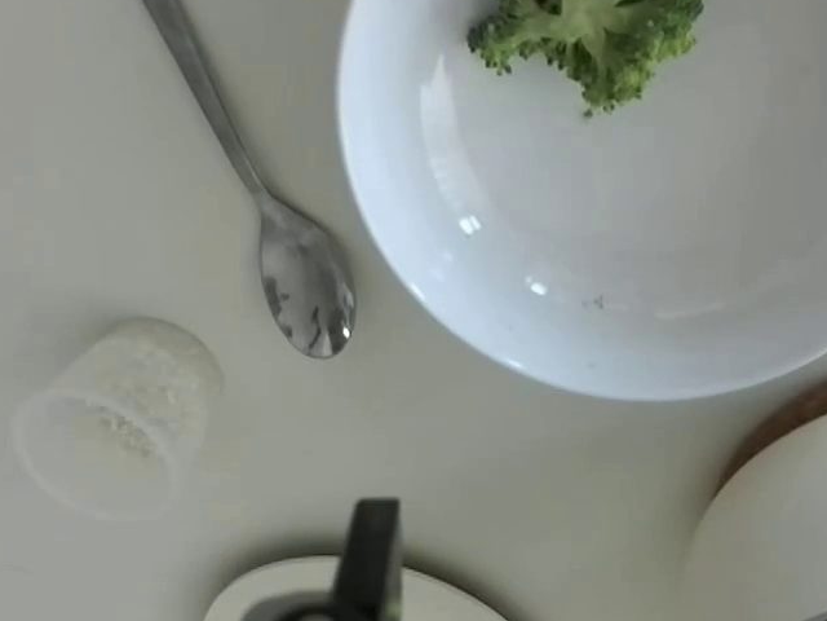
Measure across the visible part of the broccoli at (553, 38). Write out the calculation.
True size ≈ 7.0 cm
Opposite edges: (468, 38), (693, 38)
Size in pixels = 693 - 468 = 225 px
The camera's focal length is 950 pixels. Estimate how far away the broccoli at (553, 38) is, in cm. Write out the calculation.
Depth = focal length × true size / size in pixels = 950 × 7.0 / 225 = 29.6 cm
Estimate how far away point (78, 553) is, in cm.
53.1
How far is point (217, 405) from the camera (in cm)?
43.6
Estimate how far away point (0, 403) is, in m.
0.470
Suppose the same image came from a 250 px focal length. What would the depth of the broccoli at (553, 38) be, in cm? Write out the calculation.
Depth = focal length × true size / size in pixels = 250 × 7.0 / 225 = 7.8 cm
